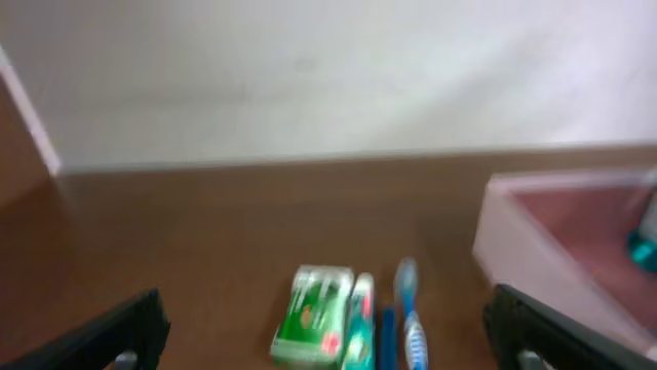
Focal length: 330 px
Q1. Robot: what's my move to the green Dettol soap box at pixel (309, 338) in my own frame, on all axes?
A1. 0.015 metres left, 0.154 metres down and 0.114 metres forward.

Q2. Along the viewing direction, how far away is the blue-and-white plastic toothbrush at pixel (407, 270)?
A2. 0.332 metres.

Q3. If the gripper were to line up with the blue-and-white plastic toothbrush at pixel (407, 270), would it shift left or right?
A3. Right.

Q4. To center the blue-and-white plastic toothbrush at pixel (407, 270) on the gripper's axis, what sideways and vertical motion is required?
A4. 0.078 metres right and 0.149 metres down.

